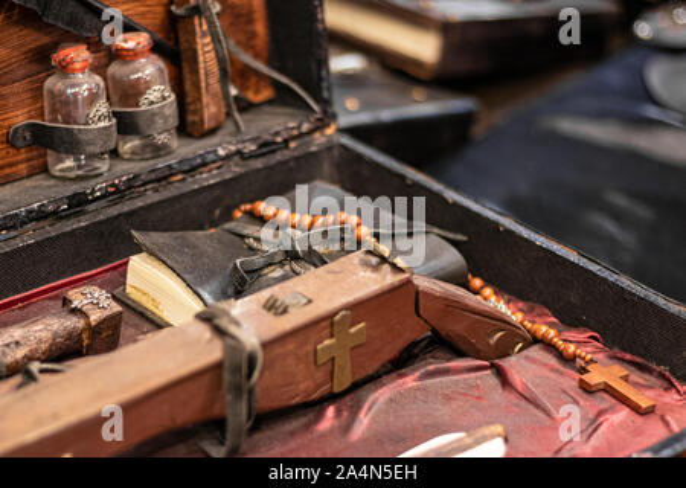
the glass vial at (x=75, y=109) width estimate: 3.2 cm
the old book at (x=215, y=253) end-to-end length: 15.7 cm
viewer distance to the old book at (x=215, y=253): 61.1 cm
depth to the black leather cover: 62.3 cm
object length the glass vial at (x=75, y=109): 6.7 cm
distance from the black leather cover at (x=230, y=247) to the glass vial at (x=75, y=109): 10.5 cm
